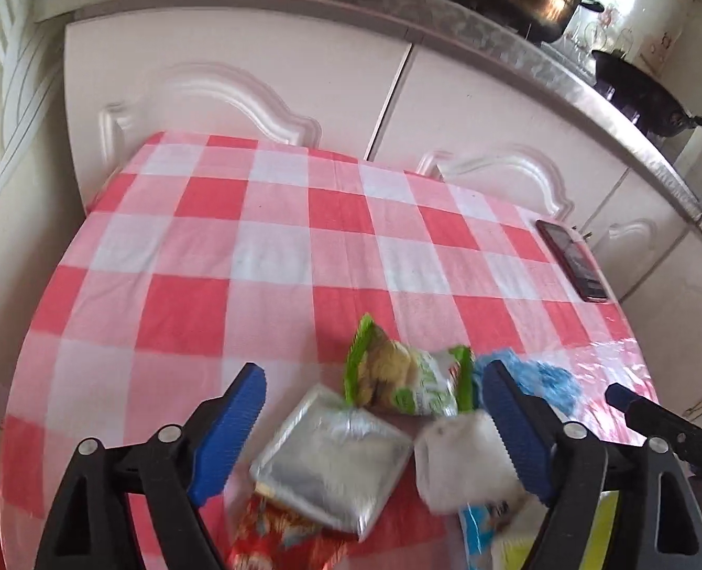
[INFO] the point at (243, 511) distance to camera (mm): 120
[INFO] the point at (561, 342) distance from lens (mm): 251
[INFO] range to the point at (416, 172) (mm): 375
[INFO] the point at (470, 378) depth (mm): 172
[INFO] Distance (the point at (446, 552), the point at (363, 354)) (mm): 126
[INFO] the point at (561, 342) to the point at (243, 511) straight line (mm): 285
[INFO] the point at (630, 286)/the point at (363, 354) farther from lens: point at (630, 286)
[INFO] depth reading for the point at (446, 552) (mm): 124
